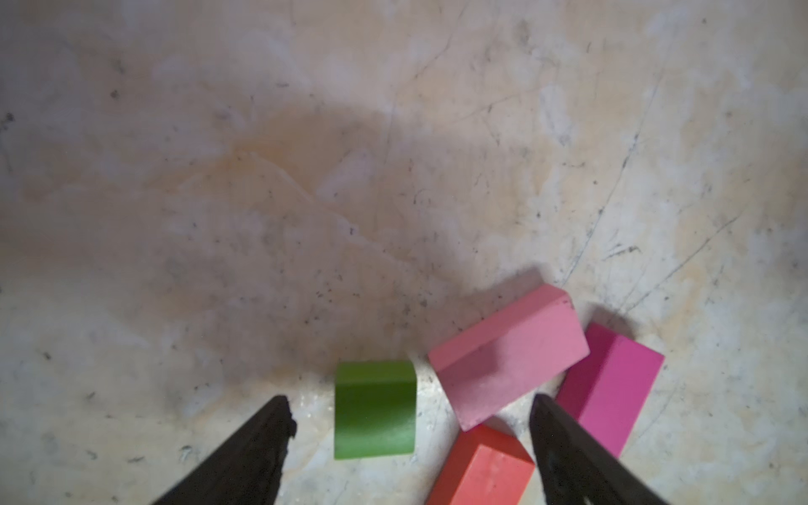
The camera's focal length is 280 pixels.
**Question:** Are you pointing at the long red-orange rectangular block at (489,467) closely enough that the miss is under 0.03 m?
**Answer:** No

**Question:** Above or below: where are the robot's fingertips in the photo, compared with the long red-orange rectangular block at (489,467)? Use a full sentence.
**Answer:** The robot's fingertips appear above the long red-orange rectangular block at (489,467) in the photo.

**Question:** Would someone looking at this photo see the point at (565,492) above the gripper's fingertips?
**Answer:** No.

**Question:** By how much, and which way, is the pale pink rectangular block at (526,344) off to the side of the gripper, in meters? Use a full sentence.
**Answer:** The sideways correction needed to align the end effector with the pale pink rectangular block at (526,344) is 0.046 m to the right.

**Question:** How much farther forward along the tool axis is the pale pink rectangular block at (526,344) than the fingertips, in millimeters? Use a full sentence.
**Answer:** Counting only the direction the gripper points, the pale pink rectangular block at (526,344) is ahead of the jaw tips by 20 mm.

